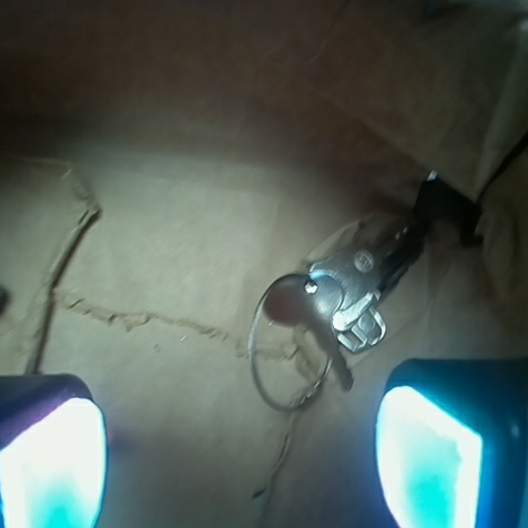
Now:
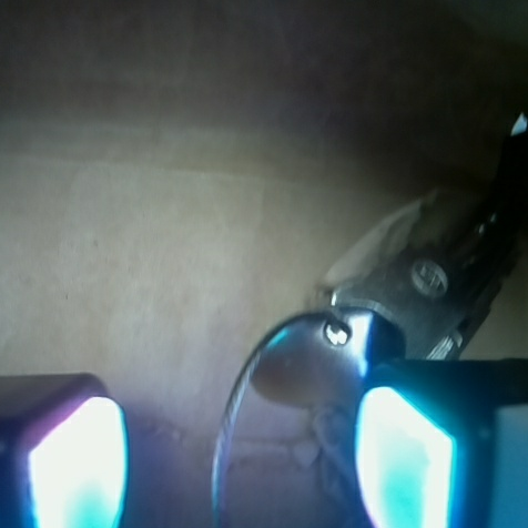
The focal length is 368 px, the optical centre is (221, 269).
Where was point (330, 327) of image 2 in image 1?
[308, 284]
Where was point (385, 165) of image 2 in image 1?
[351, 193]
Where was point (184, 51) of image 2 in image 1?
[238, 121]
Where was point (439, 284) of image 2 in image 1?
[369, 265]
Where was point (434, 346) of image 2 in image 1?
[361, 297]
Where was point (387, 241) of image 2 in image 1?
[343, 239]
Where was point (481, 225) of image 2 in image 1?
[397, 233]
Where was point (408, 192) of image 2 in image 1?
[363, 210]
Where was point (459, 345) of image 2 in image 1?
[378, 298]
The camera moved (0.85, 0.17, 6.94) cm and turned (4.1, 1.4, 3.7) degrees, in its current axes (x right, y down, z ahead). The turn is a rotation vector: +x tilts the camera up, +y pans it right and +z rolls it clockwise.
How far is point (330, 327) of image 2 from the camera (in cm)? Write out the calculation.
Match in image 1: (308, 284)
Lens distortion: small
Corrected for the turn = (308, 284) rotated by (-4.1, -1.4, -3.7) degrees = (301, 305)
Shift in x = 301 - 330 = -29 px
Pixels from centre = 301 - 221 = 80 px
Depth = (focal length * move right - pixels from centre * move ahead) / shift = (368 * 0.85 - 80 * 6.94) / (-29) = (312.8 - 555.2) / (-29) = -242.4 / (-29) = 8.4 cm
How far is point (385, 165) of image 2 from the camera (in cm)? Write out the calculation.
Match in image 1: (351, 193)
Lens distortion: small
Corrected for the turn = (351, 193) rotated by (-4.1, -1.4, -3.7) degrees = (335, 213)
Shift in x = 335 - 385 = -50 px
Pixels from centre = 335 - 221 = 114 px
Depth = (focal length * move right - pixels from centre * move ahead) / shift = (368 * 0.85 - 114 * 6.94) / (-50) = (312.8 - 791.16) / (-50) = -478.36 / (-50) = 9.6 cm
